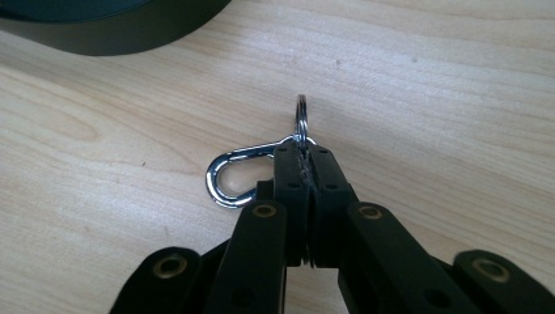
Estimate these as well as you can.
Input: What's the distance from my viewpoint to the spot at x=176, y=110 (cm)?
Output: 12.3
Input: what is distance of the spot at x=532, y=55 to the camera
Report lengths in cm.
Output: 12.0
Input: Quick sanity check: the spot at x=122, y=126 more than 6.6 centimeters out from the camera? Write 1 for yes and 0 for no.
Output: 1
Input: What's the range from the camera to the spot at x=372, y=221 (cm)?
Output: 7.0
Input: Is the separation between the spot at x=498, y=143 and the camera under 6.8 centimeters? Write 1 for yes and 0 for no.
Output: 0
